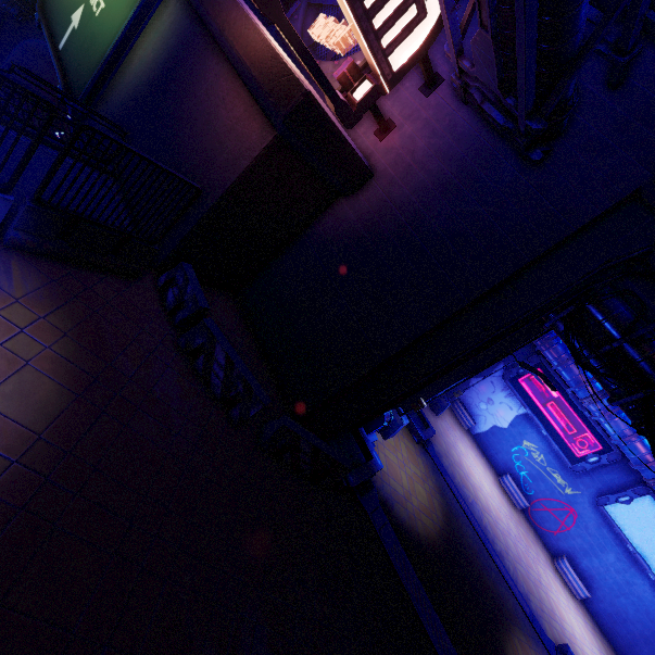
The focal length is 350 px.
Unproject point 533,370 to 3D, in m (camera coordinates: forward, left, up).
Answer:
(11.88, -7.01, -1.49)

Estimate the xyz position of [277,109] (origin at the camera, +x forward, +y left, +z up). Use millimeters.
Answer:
(7094, 1023, 4440)

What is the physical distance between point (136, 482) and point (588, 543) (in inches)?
1133

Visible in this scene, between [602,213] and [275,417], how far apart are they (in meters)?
8.75

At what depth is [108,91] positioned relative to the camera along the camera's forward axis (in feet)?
37.8

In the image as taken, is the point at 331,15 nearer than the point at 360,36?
No

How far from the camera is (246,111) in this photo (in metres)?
8.11

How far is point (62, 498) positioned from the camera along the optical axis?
4.72 metres

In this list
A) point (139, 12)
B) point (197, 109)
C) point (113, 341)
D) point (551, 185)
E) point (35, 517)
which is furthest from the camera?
point (139, 12)

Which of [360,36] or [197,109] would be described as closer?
[360,36]

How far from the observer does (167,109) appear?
9.70 m

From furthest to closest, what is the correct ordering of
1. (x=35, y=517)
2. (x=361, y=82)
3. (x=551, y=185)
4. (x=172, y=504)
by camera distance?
(x=361, y=82), (x=551, y=185), (x=172, y=504), (x=35, y=517)

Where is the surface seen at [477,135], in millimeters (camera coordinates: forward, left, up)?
(8424, -3602, 4621)

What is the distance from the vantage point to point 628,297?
396 inches

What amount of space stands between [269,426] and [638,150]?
379 inches

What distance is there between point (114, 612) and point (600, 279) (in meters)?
11.8

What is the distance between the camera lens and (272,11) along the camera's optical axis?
5987mm

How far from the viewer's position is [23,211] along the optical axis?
601 cm

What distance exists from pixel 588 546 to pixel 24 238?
32023 millimetres

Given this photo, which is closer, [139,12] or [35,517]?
[35,517]

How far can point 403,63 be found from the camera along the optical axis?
7993 millimetres

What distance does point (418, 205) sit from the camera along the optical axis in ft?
29.3

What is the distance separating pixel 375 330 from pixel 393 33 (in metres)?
6.53
